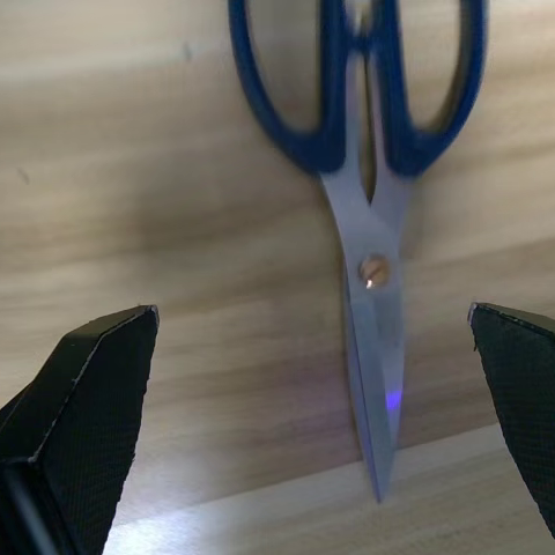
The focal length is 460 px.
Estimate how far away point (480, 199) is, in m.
0.154
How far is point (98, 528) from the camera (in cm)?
7.1
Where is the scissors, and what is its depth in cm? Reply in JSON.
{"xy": [326, 150], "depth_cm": 13.8}
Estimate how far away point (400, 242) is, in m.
0.151
